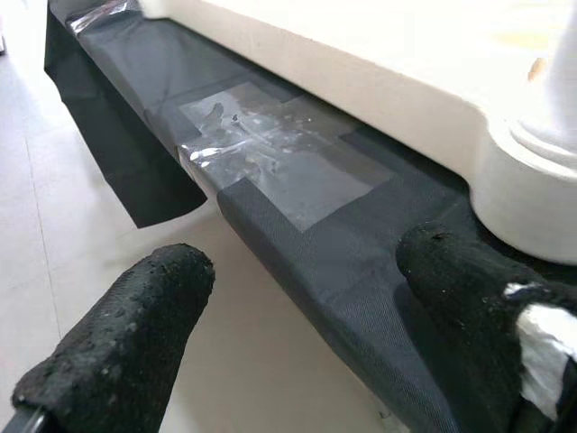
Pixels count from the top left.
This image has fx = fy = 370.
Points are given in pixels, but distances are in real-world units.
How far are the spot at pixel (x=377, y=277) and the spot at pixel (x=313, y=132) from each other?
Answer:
Between the spot at pixel (x=377, y=277) and the spot at pixel (x=313, y=132), the distance is 9.9 centimeters.
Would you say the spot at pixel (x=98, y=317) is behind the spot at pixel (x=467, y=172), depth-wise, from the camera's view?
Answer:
no
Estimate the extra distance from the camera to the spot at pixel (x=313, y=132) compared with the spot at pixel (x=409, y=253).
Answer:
The difference in camera distance, the spot at pixel (x=313, y=132) minus the spot at pixel (x=409, y=253), is 10.1 centimeters.
